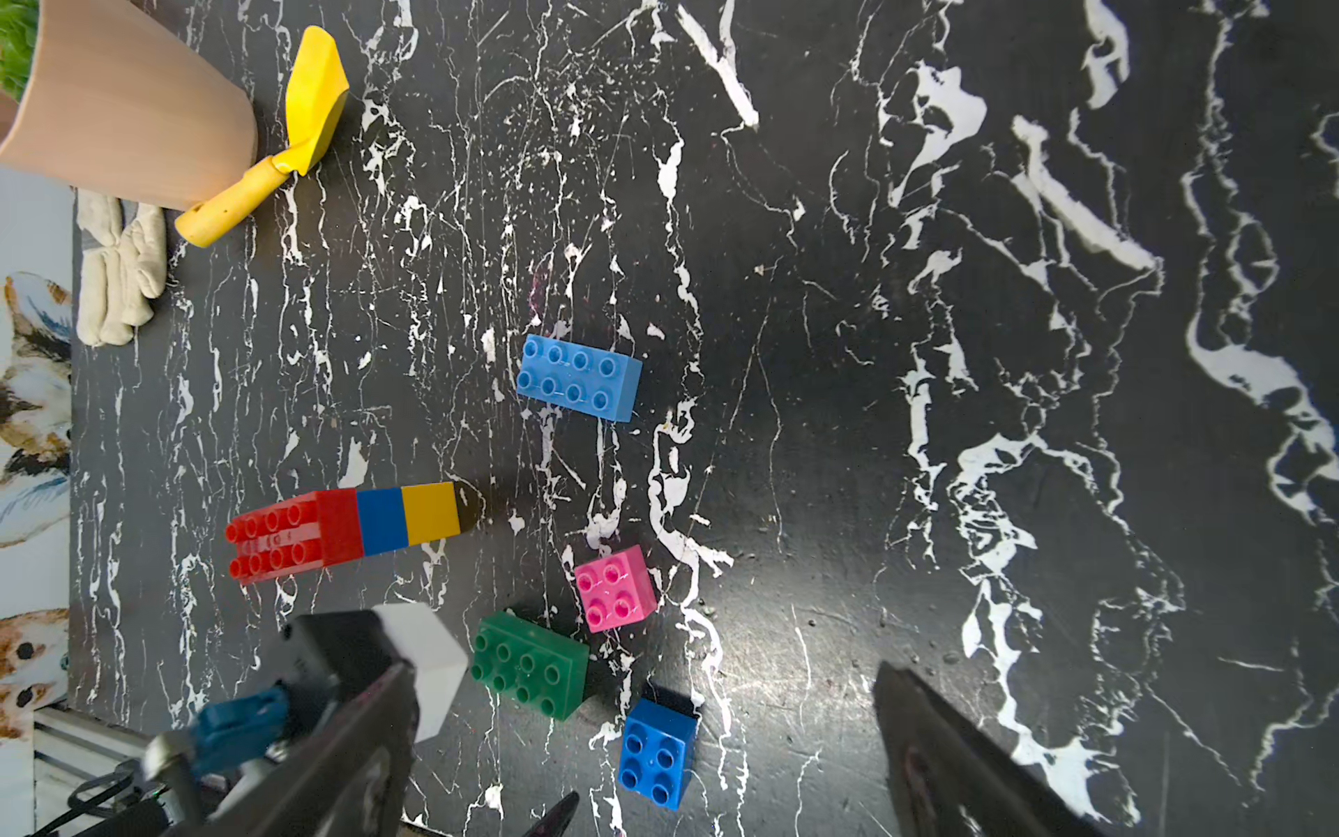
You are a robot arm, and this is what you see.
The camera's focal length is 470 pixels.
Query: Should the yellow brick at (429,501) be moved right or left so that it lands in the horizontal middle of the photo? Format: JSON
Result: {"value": "right"}
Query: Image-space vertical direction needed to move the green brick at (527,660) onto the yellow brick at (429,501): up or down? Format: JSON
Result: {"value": "up"}
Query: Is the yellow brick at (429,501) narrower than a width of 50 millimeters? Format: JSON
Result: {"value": true}
